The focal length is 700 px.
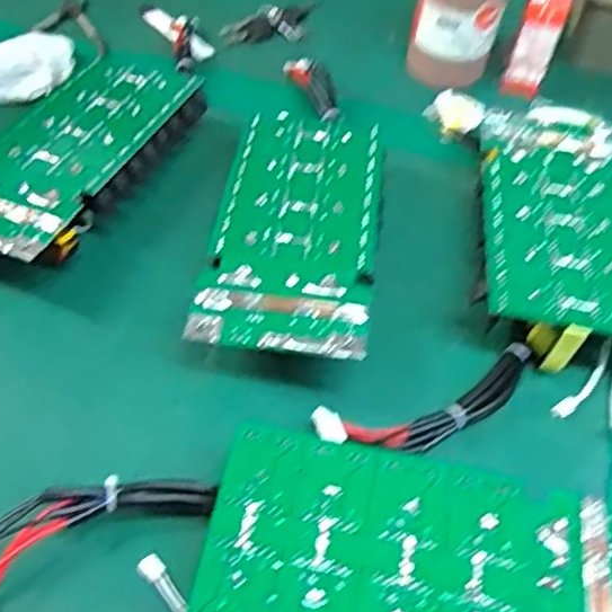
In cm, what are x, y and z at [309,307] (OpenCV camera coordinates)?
(0.2, 0.1, 51.0)

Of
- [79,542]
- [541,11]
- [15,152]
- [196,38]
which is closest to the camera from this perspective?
[79,542]

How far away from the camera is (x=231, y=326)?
1.630 feet

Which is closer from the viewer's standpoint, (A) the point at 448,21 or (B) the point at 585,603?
(B) the point at 585,603

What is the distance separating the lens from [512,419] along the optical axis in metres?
0.53

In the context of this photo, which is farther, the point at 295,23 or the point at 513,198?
the point at 295,23

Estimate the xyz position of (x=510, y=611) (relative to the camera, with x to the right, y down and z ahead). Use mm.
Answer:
(114, 171, 397)

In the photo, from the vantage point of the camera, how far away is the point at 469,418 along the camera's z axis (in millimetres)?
516

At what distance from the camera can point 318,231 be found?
22.10 inches

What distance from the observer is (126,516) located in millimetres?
453

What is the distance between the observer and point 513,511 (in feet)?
1.41

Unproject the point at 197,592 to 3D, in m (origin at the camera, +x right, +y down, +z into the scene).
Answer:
(-0.061, 0.160, 0.389)

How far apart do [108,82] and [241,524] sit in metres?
0.45

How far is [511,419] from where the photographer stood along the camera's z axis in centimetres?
52.8

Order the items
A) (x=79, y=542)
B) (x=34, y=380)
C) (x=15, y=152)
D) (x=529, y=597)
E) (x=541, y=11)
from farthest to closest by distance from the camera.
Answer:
(x=541, y=11)
(x=15, y=152)
(x=34, y=380)
(x=79, y=542)
(x=529, y=597)

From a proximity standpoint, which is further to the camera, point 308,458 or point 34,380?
point 34,380

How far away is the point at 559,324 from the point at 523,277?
1.74 inches

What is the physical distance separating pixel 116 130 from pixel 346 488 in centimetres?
37.5

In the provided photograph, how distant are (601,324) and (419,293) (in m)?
0.14

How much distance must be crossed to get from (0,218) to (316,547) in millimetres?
345

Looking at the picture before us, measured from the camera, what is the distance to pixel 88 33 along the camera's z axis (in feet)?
2.62

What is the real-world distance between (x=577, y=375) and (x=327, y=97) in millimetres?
369

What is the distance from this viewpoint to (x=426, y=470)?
0.44m
